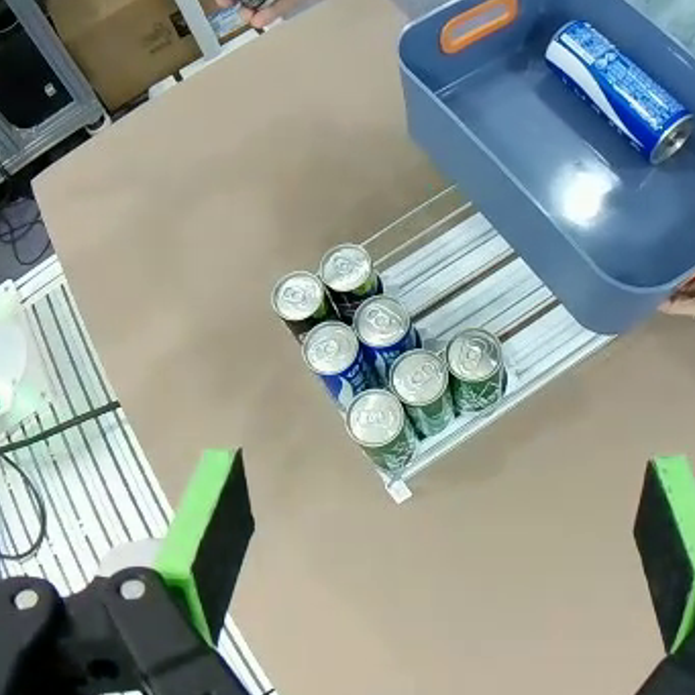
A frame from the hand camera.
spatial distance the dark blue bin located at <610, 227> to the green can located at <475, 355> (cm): 16.9
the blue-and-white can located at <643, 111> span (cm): 13.7
